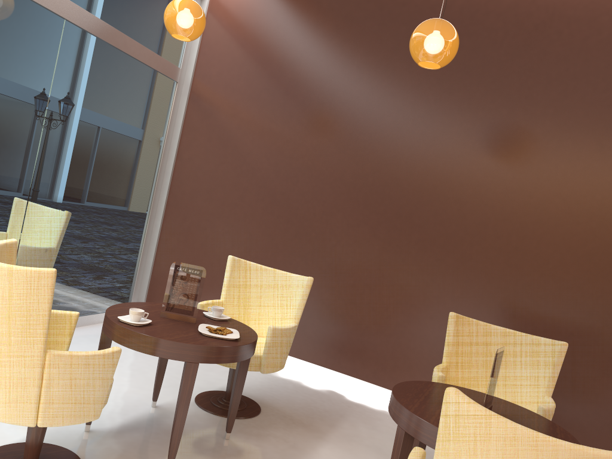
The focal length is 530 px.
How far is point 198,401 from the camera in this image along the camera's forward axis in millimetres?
3689

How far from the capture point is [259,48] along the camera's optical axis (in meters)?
5.32

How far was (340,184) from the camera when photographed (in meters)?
4.96

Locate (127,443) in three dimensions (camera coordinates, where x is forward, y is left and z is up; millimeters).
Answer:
(2922, 984, -1178)

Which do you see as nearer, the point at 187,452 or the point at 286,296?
the point at 187,452

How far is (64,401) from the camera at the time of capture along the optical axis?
2.20 metres

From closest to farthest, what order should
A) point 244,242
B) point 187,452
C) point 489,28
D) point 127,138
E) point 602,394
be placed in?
point 187,452 → point 602,394 → point 489,28 → point 127,138 → point 244,242

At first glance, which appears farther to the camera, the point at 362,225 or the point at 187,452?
the point at 362,225

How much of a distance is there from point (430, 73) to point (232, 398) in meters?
3.23

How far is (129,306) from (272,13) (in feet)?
11.3

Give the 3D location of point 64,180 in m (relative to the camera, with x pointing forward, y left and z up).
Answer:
(4.33, 1.97, 0.40)

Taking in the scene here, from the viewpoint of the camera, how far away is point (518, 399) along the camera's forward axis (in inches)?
134

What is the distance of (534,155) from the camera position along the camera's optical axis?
4255mm

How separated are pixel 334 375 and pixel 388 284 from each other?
1.02 meters

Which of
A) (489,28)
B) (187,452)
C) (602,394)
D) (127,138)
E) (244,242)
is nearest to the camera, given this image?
(187,452)

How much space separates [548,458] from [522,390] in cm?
216

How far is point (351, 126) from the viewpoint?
4951 millimetres

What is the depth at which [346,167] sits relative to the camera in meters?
4.95

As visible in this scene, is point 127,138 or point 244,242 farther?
point 244,242

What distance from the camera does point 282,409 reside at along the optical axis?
3.93 metres

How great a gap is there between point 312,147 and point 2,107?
2589mm

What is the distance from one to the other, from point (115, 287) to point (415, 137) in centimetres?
322

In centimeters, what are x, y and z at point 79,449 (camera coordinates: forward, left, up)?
(275, 117, -114)
